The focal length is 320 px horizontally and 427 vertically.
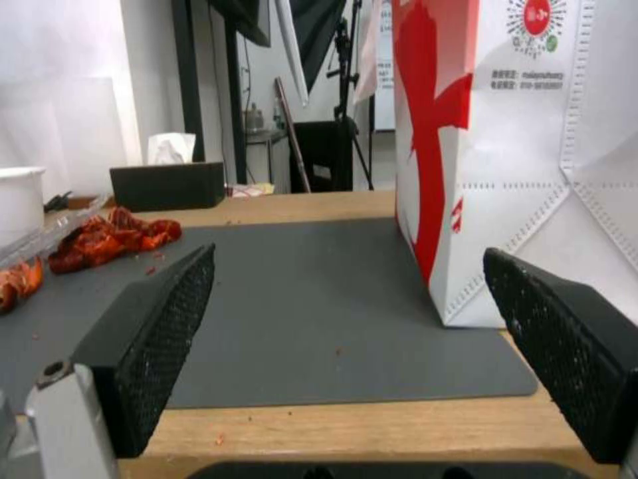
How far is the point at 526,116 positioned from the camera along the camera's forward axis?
246 millimetres

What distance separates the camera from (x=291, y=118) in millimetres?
2592

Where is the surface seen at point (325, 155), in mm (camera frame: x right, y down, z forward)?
(53, -522, 2644)

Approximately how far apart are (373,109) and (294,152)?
0.68 metres

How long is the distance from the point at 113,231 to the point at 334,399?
1.401 feet

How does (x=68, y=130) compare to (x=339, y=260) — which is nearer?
(x=339, y=260)

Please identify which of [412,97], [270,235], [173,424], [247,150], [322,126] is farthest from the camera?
[322,126]

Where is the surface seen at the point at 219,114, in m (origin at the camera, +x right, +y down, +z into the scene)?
(-0.394, -0.373, 1.265)

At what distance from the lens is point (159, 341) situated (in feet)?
0.28

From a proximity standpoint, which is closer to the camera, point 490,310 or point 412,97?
point 490,310

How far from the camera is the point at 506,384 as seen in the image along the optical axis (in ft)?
0.73

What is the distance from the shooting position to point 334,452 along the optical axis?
187 millimetres

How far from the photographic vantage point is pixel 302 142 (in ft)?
8.96

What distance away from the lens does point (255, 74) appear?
2571mm

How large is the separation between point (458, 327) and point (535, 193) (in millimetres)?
103

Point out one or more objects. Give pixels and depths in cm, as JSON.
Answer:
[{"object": "takeout bag", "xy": [506, 153], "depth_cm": 25.2}]

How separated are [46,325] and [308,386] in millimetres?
292

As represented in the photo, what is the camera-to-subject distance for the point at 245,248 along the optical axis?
502 mm
